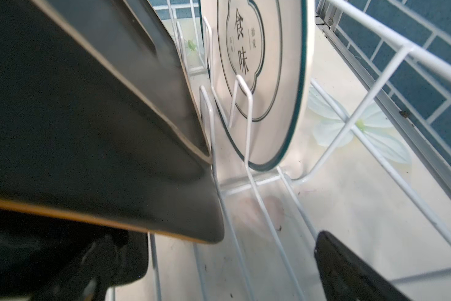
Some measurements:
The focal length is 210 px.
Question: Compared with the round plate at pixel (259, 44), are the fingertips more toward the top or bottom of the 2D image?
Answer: bottom

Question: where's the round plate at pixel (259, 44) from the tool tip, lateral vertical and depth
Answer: right by 3.3 centimeters / up by 7.1 centimeters / forward by 7.9 centimeters

